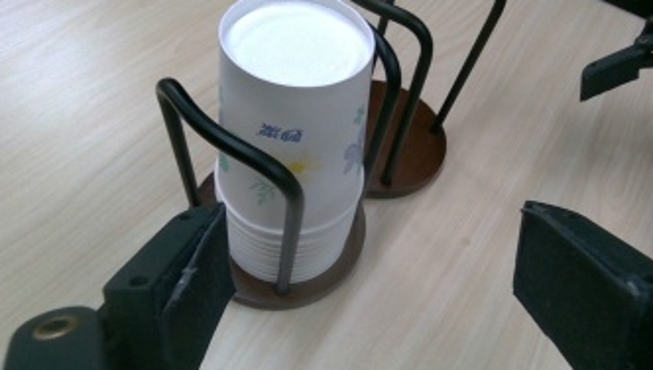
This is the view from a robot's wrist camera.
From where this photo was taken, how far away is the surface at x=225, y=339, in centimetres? 22.3 centimetres
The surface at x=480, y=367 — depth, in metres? 0.231 metres
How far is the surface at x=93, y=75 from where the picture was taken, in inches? 12.7 inches
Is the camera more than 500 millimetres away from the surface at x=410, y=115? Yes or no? no
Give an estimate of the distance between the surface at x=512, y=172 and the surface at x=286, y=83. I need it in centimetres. 23.7 centimetres
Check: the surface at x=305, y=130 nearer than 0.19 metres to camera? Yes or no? yes
